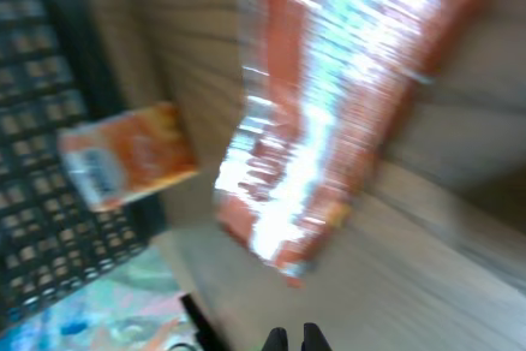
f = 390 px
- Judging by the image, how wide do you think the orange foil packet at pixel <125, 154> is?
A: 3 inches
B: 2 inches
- A
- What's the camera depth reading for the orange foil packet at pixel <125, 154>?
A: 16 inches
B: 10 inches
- B
